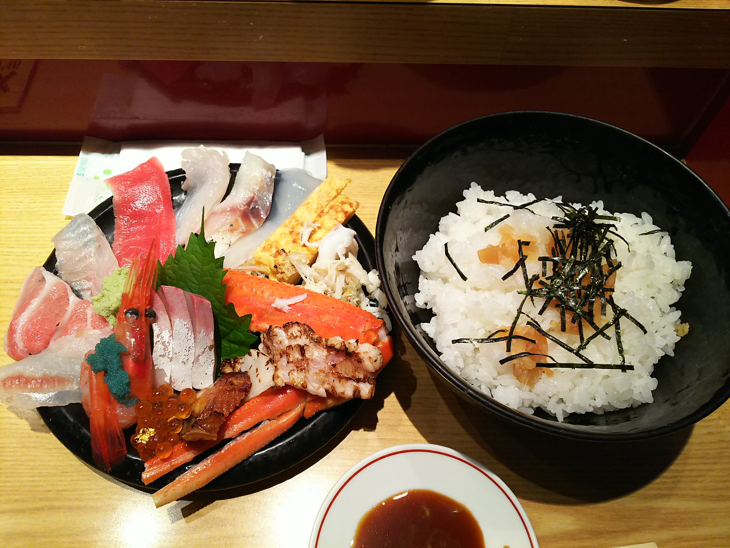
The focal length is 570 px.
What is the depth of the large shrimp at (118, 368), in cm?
30.0
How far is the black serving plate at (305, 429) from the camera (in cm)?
34.1
